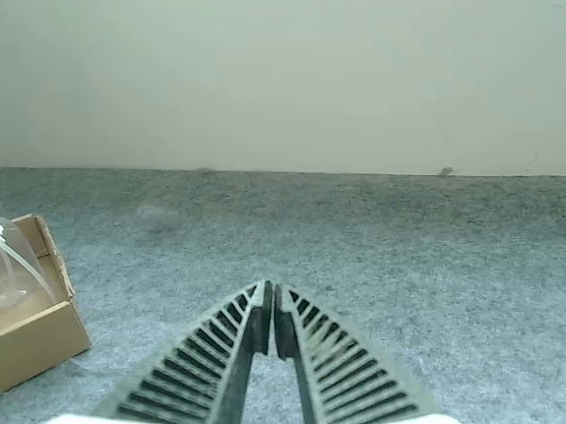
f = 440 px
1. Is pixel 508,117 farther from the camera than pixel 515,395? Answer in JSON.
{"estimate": true}
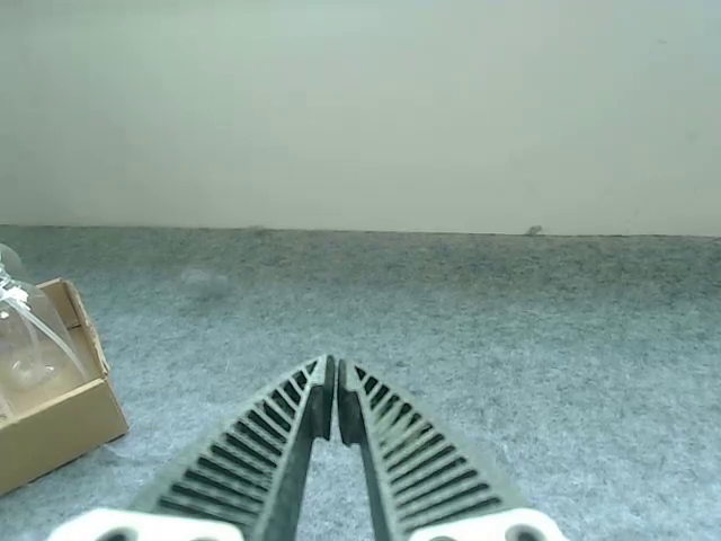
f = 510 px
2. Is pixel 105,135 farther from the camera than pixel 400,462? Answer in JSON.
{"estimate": true}
